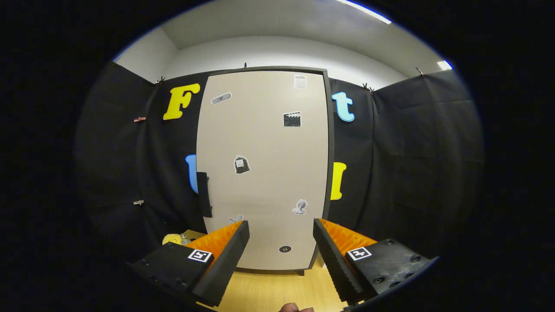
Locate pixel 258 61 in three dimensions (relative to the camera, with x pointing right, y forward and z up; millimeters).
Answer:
(-162, 769, 825)

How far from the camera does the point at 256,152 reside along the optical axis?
304 mm

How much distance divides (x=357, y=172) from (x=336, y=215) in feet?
1.221

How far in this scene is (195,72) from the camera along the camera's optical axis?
71.1 cm

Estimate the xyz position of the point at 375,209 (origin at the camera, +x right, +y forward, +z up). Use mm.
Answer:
(691, 822, -403)

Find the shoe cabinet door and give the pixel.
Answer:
(264, 169)

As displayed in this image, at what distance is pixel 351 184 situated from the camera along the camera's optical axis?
0.870m

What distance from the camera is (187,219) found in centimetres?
72.7

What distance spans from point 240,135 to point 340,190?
2.593 ft

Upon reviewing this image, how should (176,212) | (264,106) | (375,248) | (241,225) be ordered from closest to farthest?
(375,248) < (241,225) < (264,106) < (176,212)

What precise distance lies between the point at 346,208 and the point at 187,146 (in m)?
1.132

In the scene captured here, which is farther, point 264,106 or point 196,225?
point 196,225

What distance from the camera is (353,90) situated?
82.5cm

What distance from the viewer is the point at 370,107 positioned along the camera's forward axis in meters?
0.826

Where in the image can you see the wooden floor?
(277, 290)

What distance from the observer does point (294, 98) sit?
0.300 m

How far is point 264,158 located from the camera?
1.001 feet

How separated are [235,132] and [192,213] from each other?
0.787 m

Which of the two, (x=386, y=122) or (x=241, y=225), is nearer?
(x=241, y=225)
